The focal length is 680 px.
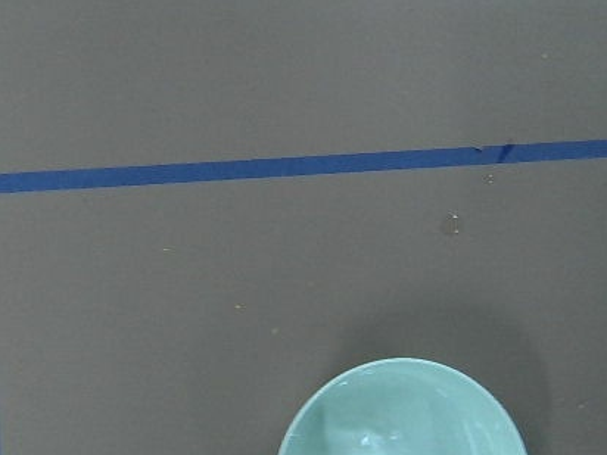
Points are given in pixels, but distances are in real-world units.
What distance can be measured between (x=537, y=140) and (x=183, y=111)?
0.197 meters

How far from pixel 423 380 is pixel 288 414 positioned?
0.074 meters

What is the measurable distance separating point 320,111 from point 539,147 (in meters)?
0.125

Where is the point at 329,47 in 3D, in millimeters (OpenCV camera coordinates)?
(14, -99, 380)

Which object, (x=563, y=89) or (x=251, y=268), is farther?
(x=563, y=89)

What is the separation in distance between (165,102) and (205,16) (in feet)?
0.171

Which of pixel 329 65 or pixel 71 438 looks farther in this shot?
pixel 329 65

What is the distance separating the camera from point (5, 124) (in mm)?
357

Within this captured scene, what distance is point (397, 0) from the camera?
1.267ft

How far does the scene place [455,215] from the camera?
380 millimetres

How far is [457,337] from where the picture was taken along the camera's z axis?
37.5cm

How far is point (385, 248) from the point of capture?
374mm

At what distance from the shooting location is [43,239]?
35.5 centimetres

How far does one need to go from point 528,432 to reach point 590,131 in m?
0.171

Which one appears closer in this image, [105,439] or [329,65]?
[105,439]

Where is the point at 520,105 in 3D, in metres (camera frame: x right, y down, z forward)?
(0.122, -0.069, 0.390)

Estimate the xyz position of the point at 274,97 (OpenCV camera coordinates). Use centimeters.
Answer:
(-1.6, -7.1, 37.4)

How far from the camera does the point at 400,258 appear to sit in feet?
1.229

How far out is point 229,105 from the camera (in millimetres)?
371

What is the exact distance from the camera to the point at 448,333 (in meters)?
0.374

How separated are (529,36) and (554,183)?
85 mm
